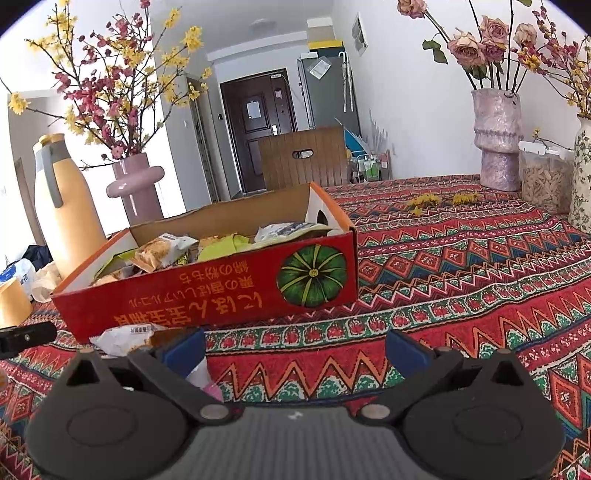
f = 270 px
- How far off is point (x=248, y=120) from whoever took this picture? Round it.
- Approximately 14 ft
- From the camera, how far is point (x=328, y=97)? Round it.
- Approximately 9 ft
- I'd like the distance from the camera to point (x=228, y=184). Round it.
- Approximately 13 ft
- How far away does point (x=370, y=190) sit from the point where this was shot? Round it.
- Approximately 2 ft
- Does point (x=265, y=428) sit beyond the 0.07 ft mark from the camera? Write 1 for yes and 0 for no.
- 1
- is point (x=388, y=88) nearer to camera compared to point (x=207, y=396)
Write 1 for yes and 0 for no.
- 0
